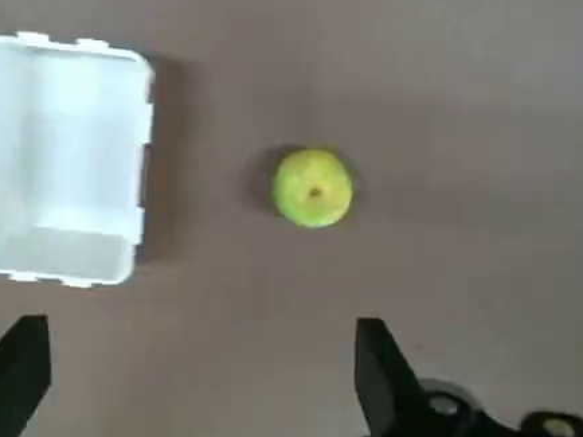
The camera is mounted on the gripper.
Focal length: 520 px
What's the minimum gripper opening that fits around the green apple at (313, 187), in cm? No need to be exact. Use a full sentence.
Measured across, the green apple at (313, 187) comes to 8 cm.
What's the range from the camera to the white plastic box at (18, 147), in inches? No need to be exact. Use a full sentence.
The distance between the lens and the white plastic box at (18, 147) is 21 in.
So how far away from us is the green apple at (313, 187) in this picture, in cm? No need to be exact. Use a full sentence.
The green apple at (313, 187) is at a depth of 51 cm.
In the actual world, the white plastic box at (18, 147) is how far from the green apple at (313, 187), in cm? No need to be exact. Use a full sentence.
The white plastic box at (18, 147) and the green apple at (313, 187) sit about 31 cm from each other.
